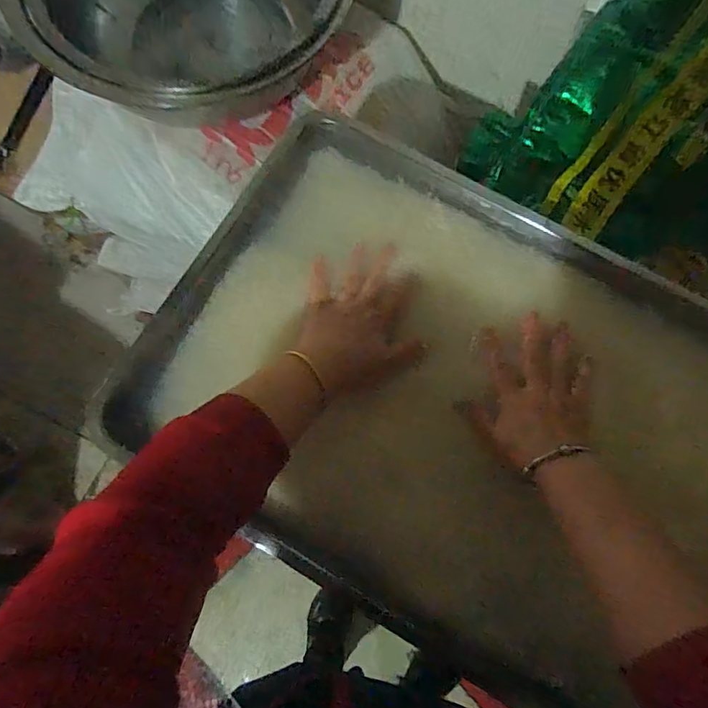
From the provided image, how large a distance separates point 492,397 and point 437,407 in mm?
49

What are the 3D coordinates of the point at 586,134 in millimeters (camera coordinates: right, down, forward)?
(229, -212, 533)

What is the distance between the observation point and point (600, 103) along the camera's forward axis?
52.2 cm

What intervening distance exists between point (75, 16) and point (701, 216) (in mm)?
741

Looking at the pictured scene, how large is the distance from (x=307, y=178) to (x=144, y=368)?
245 mm

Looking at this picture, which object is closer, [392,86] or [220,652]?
[392,86]

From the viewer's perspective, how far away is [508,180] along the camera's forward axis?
544 millimetres

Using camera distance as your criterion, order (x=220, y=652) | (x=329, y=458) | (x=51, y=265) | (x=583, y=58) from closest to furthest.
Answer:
1. (x=329, y=458)
2. (x=583, y=58)
3. (x=220, y=652)
4. (x=51, y=265)

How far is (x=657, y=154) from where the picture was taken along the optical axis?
0.539 metres

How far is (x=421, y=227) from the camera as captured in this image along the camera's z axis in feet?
1.692

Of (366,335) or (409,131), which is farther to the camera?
(409,131)

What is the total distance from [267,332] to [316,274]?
0.074m

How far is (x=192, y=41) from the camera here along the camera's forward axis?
725 millimetres

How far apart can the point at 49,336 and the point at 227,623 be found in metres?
0.936

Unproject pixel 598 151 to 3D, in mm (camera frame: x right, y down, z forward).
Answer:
(243, -197, 536)

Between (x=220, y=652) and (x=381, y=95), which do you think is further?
(x=220, y=652)

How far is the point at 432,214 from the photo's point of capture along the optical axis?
1.709 ft

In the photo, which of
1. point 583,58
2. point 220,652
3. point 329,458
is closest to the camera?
point 329,458

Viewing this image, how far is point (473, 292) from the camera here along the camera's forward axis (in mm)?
495

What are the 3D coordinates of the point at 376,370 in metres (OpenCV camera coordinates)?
(0.021, 0.017, 0.469)

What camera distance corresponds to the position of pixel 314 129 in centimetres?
53.5

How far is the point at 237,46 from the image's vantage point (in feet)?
2.437

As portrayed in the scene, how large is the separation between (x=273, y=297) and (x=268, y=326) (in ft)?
0.093
